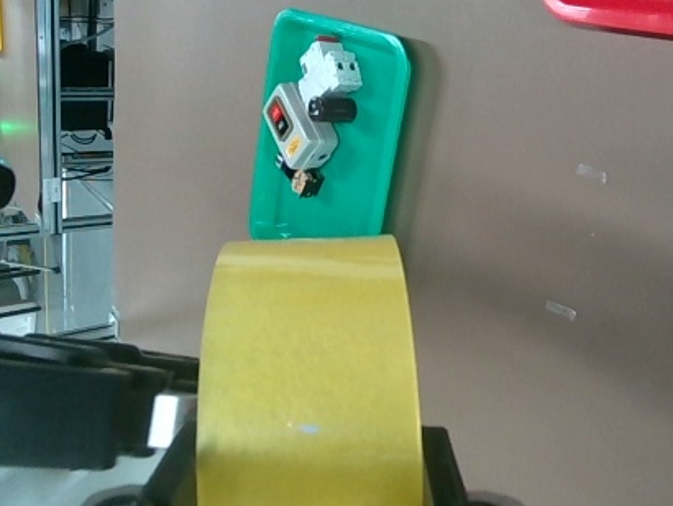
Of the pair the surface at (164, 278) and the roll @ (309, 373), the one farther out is the surface at (164, 278).
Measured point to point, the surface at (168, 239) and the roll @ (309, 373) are 116.6 cm apart.
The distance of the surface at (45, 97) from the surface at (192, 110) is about 109.2 cm.
